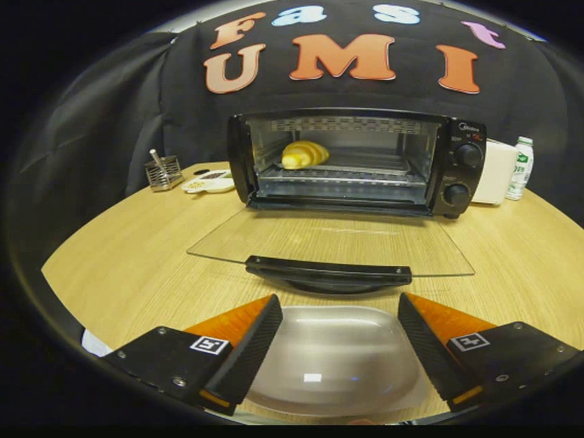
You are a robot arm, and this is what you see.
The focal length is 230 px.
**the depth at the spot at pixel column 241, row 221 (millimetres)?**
The spot at pixel column 241, row 221 is at a depth of 371mm.

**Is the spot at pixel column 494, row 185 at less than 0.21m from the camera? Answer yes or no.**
no

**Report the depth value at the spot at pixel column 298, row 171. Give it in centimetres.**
Looking through the camera, the spot at pixel column 298, row 171 is about 35.6cm away.

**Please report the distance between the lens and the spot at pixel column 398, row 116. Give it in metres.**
The spot at pixel column 398, row 116 has a depth from the camera of 0.239m.

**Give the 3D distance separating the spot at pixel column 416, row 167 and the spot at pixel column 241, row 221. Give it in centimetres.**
A straight line from the spot at pixel column 416, row 167 to the spot at pixel column 241, row 221 would be 31.2cm long.

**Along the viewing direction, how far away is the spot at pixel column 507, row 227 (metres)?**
The estimated depth of the spot at pixel column 507, row 227 from the camera is 0.253m.

